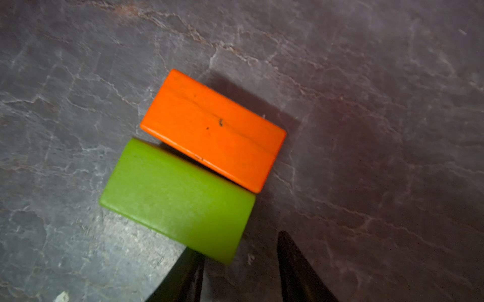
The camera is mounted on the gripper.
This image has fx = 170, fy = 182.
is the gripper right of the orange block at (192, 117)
yes
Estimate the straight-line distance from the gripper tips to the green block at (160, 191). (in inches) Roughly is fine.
2 in
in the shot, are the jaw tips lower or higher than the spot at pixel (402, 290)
higher
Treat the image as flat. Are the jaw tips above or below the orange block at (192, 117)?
below
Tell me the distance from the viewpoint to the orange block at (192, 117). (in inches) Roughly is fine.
3 in
